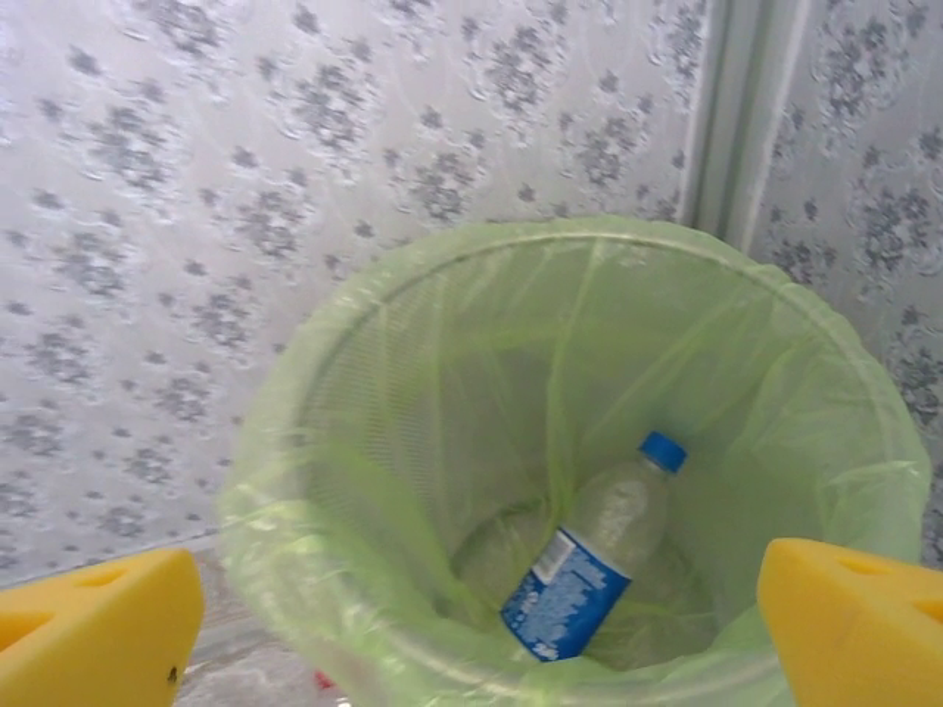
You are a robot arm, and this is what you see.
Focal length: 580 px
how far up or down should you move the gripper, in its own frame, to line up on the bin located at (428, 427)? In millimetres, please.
It's 134 mm down.
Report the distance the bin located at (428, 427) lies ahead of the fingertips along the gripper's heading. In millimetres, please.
Estimated 254 mm.
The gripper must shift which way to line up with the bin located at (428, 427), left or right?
Left.
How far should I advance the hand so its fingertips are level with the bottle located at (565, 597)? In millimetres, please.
207 mm from the fingertips.
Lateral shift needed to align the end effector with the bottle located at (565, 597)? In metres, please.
I'd say 0.061 m to the right.
